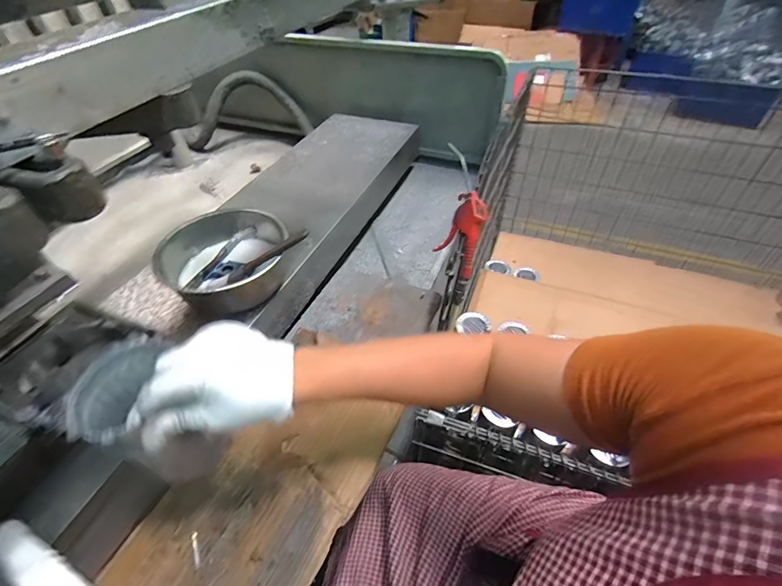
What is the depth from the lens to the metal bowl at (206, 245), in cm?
61.1
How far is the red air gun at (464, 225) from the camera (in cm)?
63.8
